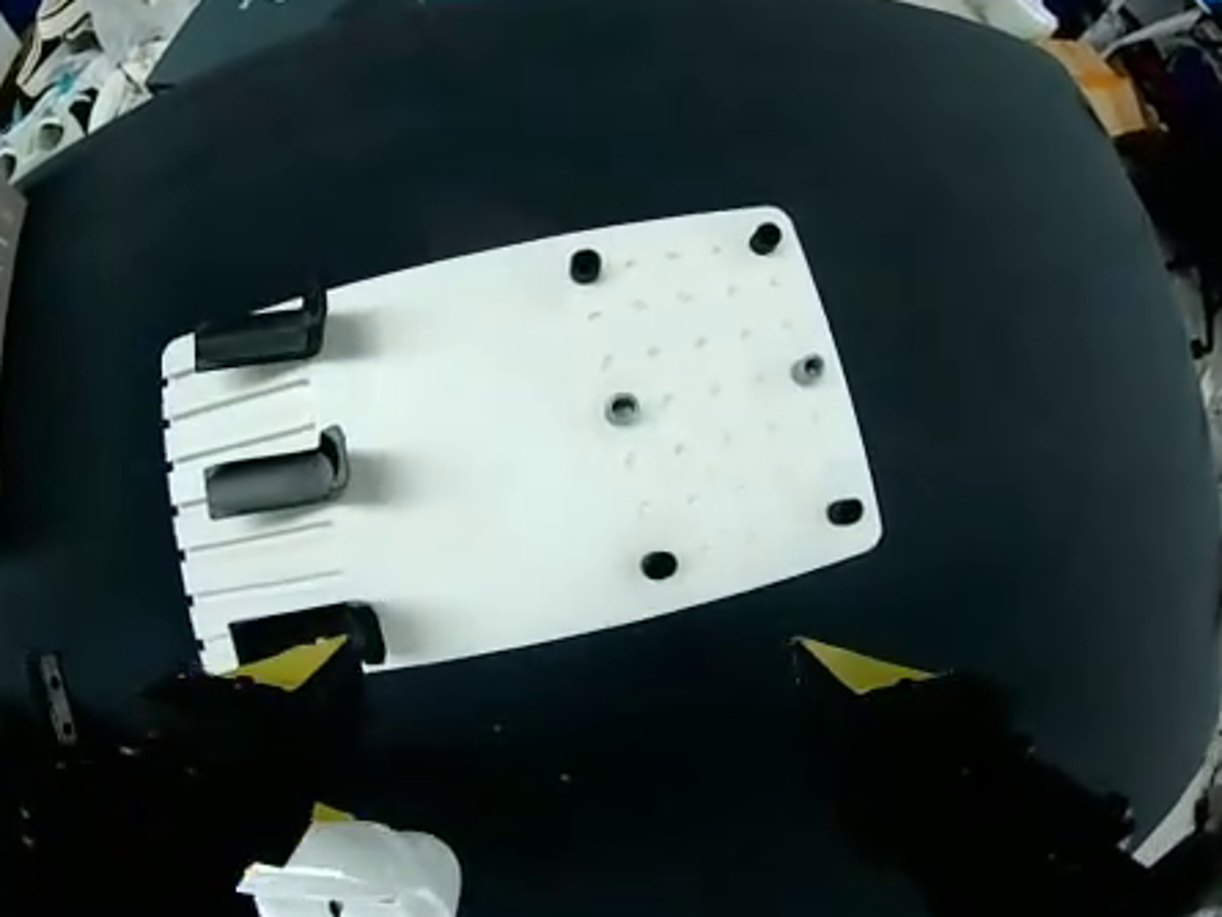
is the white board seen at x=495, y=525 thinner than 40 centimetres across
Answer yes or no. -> yes
